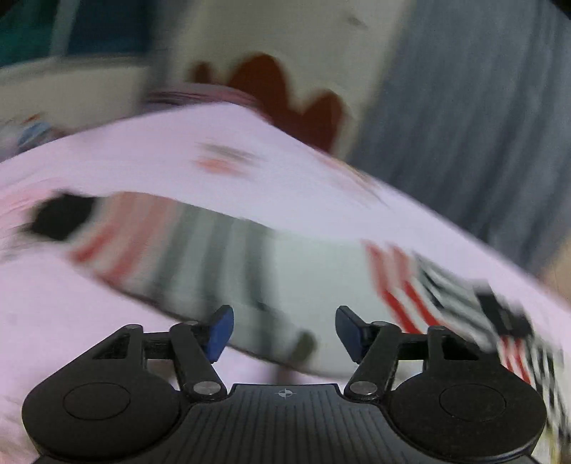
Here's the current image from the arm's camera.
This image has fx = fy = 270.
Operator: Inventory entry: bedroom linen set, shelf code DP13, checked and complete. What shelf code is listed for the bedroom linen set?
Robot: Shelf code DP13
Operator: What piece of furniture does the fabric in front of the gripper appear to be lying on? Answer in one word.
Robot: Bed
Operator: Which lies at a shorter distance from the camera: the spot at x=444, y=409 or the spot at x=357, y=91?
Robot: the spot at x=444, y=409
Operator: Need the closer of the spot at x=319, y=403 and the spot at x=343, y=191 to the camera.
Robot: the spot at x=319, y=403
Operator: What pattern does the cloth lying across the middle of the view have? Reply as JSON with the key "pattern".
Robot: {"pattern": "stripes"}
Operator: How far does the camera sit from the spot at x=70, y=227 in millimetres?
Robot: 205 mm
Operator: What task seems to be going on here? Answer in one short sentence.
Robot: The gripper seems to be handling or arranging cloth on a bed.
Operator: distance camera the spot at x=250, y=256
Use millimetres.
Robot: 256 mm
